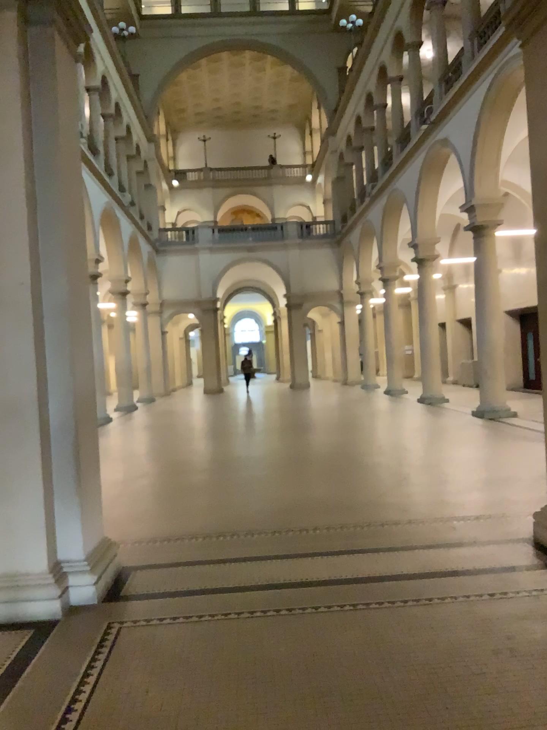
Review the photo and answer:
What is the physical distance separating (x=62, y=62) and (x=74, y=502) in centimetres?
305

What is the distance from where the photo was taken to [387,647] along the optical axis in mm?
3211

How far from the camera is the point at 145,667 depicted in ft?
10.3

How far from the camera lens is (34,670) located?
315cm

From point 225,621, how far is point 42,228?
2757mm

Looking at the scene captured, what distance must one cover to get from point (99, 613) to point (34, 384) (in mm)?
1513

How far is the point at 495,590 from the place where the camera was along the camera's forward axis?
12.8 feet

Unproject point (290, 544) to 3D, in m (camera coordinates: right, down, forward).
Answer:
(0.15, 1.53, 4.99)

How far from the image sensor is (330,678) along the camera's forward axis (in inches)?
115

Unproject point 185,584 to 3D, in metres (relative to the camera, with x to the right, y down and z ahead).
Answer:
(-0.60, 1.57, 4.23)

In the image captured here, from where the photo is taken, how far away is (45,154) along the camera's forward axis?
13.3ft

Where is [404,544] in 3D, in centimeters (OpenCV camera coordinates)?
(106, 150, 489)

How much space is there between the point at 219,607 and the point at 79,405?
5.40 ft

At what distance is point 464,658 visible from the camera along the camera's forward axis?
3068 mm

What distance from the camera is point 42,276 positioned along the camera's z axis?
4.05 m

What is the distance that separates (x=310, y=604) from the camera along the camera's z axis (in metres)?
3.80
